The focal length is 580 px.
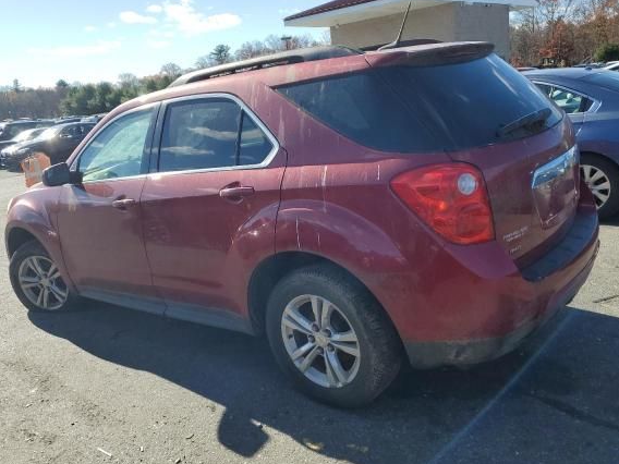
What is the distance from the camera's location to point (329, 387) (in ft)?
10.1

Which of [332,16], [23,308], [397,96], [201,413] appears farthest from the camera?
[332,16]

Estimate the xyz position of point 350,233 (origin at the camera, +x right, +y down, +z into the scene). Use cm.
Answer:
(19, 1, 271)

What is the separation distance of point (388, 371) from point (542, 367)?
1023mm

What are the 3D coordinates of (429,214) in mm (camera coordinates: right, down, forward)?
(530, -79, 2553)

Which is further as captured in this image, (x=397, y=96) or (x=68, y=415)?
(x=68, y=415)

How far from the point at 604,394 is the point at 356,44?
2745 centimetres

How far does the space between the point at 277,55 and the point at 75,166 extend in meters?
2.01

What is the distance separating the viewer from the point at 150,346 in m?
4.19

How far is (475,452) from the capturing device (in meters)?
2.65

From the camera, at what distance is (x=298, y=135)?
9.77ft

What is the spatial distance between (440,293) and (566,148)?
126cm

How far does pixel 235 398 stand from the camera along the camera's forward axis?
3.35 metres

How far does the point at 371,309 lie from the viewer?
2789mm

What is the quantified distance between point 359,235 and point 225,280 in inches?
40.3

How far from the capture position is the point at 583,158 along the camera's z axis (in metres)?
5.91

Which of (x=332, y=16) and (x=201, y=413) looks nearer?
(x=201, y=413)

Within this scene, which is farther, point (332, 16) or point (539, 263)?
point (332, 16)

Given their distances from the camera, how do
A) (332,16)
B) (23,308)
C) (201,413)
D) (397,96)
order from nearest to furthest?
(397,96) < (201,413) < (23,308) < (332,16)

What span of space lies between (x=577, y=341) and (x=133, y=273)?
2.90 m

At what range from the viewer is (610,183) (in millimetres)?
5795

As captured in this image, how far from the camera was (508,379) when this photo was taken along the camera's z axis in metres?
3.22

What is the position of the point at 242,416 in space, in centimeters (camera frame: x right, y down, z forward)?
(-37, 101, 315)
